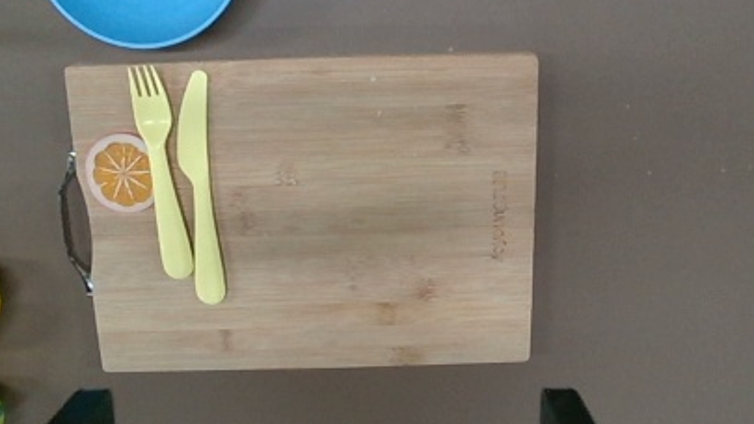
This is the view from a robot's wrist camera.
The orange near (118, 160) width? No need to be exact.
It's about 5 centimeters across.
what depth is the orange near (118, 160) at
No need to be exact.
Looks like 51 centimeters.
